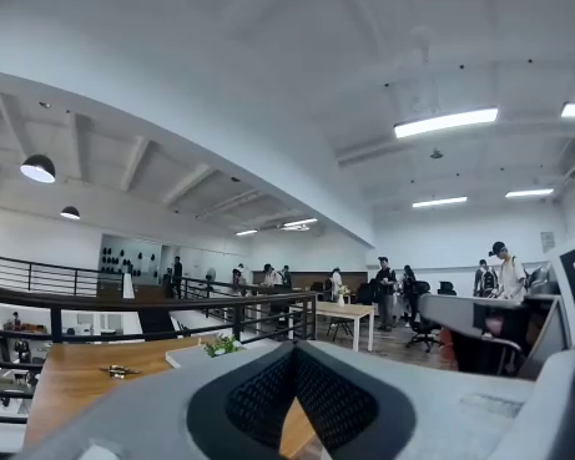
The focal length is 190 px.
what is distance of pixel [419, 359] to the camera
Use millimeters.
2139 mm.
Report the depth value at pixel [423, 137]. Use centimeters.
278.1 cm.
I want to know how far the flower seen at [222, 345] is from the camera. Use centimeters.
68.8 cm.
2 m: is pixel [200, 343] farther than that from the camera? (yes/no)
No.
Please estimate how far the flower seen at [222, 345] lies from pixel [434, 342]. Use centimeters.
389.0 cm.
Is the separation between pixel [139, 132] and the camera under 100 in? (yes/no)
Yes.
